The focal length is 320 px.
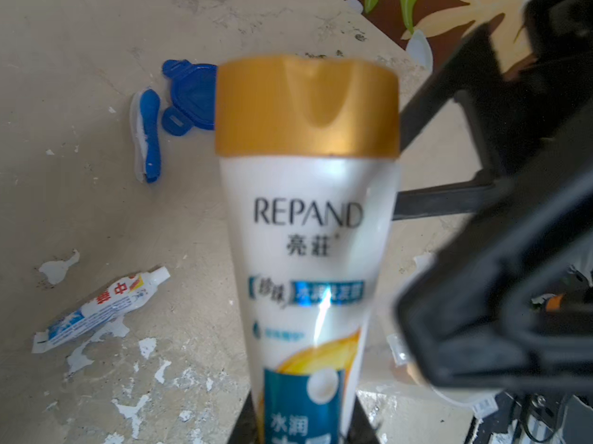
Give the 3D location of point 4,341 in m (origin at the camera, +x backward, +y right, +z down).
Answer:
(-0.242, -0.220, 0.085)

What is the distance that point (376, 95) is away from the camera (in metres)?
0.061

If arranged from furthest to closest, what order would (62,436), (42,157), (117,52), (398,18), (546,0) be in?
(398,18) > (117,52) > (42,157) > (62,436) > (546,0)

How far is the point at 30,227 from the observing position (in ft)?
0.907

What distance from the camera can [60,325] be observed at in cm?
23.9

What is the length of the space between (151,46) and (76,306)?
292mm

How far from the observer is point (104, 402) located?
24.3cm

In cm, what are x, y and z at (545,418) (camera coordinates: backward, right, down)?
(-32.7, 26.1, 19.3)

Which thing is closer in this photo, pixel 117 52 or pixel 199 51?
pixel 117 52

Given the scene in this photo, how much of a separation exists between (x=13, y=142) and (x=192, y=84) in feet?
0.589

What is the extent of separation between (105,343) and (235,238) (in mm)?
253

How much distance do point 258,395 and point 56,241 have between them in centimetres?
28.6

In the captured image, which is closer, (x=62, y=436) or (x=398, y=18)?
(x=62, y=436)

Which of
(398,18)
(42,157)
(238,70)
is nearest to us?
(238,70)

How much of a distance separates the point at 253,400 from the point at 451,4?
61.6cm

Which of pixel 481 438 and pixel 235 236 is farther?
pixel 481 438

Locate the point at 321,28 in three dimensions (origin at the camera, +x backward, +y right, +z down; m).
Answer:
(-0.489, 0.039, -0.278)

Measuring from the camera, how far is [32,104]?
0.320 m

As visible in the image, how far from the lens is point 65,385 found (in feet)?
0.790

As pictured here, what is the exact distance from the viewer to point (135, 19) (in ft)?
1.306

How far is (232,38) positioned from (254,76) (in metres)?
0.428

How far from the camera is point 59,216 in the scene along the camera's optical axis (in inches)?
11.27

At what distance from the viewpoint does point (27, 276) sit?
0.262 m
